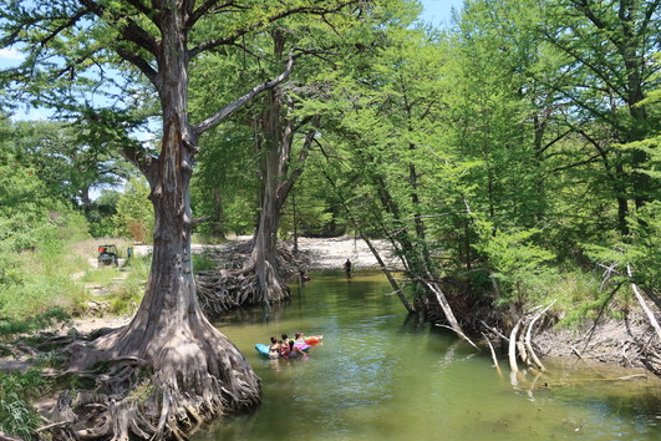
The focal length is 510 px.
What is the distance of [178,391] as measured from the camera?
8.32 meters

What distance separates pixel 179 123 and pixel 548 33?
11.4 m

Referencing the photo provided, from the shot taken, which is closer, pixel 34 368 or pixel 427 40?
pixel 34 368

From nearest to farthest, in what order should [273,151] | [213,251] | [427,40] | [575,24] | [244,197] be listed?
[575,24], [427,40], [273,151], [213,251], [244,197]

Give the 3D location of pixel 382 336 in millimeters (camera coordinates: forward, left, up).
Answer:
(15128, -1580, -3513)

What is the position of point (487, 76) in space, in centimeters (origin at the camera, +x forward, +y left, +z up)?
(1431, -443, 405)

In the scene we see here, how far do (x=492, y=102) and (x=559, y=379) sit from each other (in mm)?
7467

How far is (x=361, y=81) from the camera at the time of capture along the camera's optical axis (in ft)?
56.5

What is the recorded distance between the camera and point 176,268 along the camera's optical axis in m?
9.34

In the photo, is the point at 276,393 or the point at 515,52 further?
the point at 515,52

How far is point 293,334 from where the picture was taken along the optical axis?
16.1 m

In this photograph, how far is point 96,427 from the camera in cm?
739

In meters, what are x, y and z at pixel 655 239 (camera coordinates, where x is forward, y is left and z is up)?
(8.67, -5.68, -0.34)

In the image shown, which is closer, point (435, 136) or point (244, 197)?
point (435, 136)

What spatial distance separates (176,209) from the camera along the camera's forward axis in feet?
30.6

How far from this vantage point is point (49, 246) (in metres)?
16.6

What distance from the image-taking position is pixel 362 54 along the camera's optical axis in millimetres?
16978

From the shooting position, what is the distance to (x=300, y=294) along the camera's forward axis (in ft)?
79.8

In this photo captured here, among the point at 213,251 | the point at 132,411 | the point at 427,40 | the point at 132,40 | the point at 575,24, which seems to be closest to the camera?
the point at 132,411

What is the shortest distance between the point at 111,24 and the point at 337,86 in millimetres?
8141

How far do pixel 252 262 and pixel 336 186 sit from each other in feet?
21.0

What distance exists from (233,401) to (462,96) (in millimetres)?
10371

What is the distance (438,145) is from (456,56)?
17.5ft
